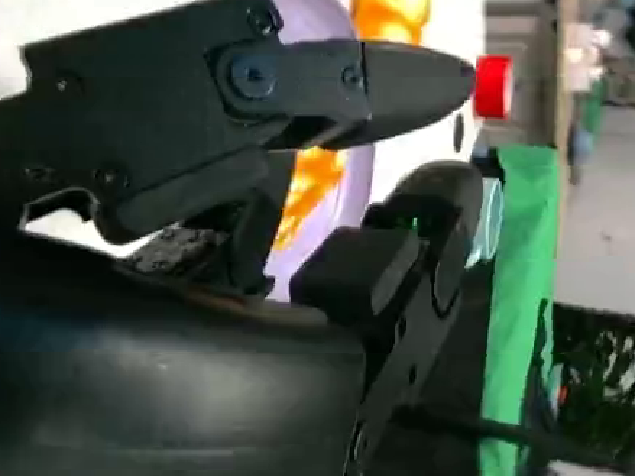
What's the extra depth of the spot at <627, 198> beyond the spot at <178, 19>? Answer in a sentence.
Compared with the spot at <178, 19>, the spot at <627, 198> is farther from the lens by 229.7 cm.
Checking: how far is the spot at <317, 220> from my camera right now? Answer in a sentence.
Along the camera's viewing axis, the spot at <317, 220> is 38.5 cm out.
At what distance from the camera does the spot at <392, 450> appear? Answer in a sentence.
Measured from the camera, the spot at <392, 450> is 76.5 cm away.
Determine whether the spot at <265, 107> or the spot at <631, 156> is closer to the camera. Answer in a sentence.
Looking at the spot at <265, 107> and the spot at <631, 156>, what sits nearer the lens is the spot at <265, 107>.
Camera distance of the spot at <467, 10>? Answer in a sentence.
Relative to the camera, the spot at <467, 10> sits at a depth of 72.3 cm.
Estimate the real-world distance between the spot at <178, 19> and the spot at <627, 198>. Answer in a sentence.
As the crow flies, the spot at <178, 19> to the spot at <627, 198> is 268.3 cm.
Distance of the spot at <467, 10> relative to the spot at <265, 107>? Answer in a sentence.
The distance separating the spot at <265, 107> and the spot at <467, 10> is roughly 73.2 cm.
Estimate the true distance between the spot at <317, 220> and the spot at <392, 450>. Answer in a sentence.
The spot at <392, 450> lies at a distance from the spot at <317, 220> of about 49.4 cm.
